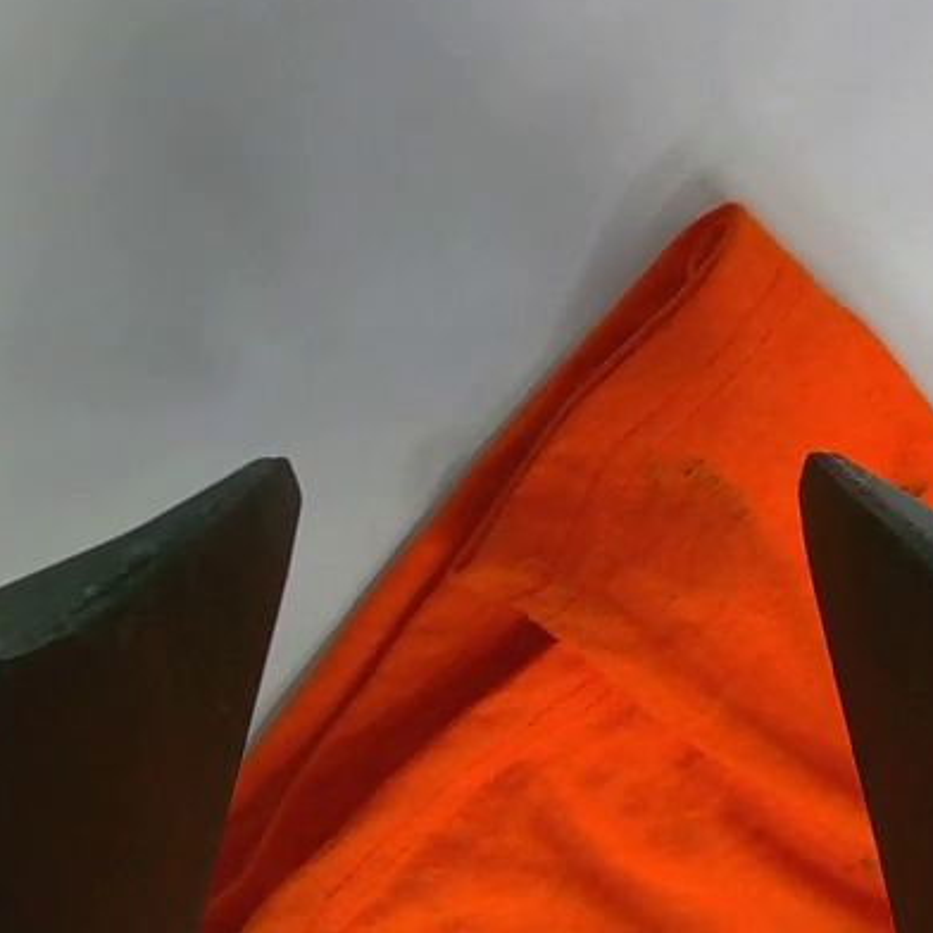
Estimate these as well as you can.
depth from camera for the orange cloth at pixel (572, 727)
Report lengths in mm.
It's 193 mm away.
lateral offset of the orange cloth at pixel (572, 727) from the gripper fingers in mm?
7 mm right, approximately.
